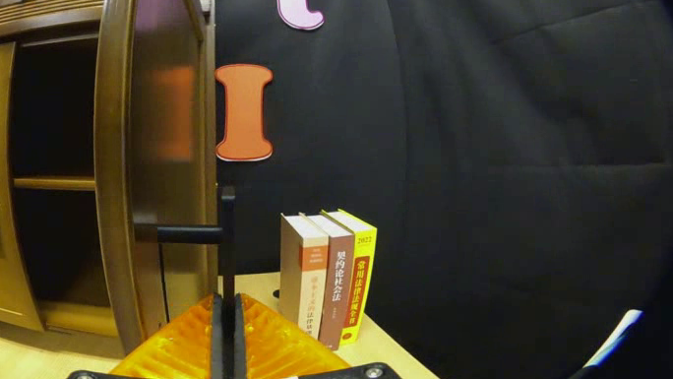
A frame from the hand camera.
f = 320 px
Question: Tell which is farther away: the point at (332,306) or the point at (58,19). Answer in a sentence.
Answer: Depth comparison of the point at (332,306) and the point at (58,19): the farther is the point at (332,306).

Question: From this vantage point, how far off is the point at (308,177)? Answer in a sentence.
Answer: Relative to the camera, the point at (308,177) sits at a depth of 100.2 cm.

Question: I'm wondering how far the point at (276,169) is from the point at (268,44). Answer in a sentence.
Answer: As the crow flies, the point at (268,44) to the point at (276,169) is 45.7 cm.

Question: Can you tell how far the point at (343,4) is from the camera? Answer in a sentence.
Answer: The point at (343,4) lies at roughly 98.4 cm from the camera.

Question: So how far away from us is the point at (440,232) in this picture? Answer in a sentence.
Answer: From where the picture was taken, the point at (440,232) is about 100.6 cm away.

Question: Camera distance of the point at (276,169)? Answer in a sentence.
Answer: Relative to the camera, the point at (276,169) sits at a depth of 95.8 cm.

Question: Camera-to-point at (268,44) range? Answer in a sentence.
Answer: The estimated depth of the point at (268,44) from the camera is 88.7 cm.

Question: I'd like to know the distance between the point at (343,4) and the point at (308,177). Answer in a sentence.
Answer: Measured in 3D, the distance from the point at (343,4) to the point at (308,177) is 72.8 cm.

